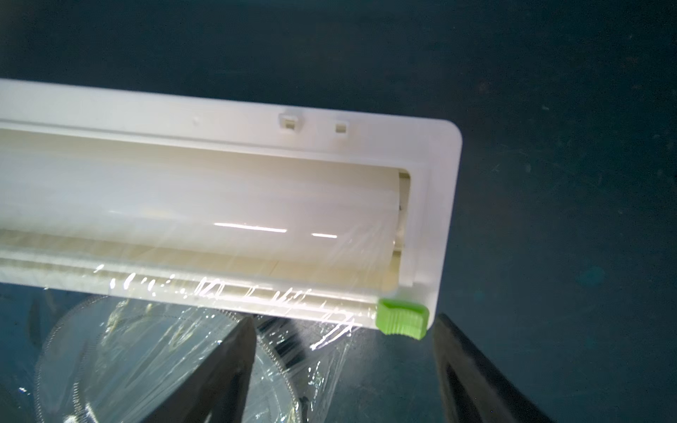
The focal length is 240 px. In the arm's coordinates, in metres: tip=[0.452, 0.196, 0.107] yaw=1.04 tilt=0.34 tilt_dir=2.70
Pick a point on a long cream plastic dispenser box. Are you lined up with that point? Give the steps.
Long cream plastic dispenser box: at (226, 146)
Spot straight below the gripper: (348, 258)
Offset right in the image ≈ -0.057 m
Offset up in the image ≈ 0.073 m
Image right, in the arm's axes = (cos(yaw), sin(yaw)) = (cos(1.04), sin(1.04)) = (0.506, 0.862)
Image up, in the arm's axes = (-sin(yaw), cos(yaw)) = (-0.862, 0.506)
Move = offset right * image right + offset up * image up = -0.057 * (0.506, 0.862) + 0.073 * (-0.862, 0.506) = (-0.092, -0.012) m
New position = tip + move = (0.452, 0.196) + (-0.092, -0.012) = (0.360, 0.184) m
Length of the move = sqrt((-0.092)^2 + (-0.012)^2) = 0.093 m
Lined up (within 0.02 m)? 0.093 >= 0.02, so no
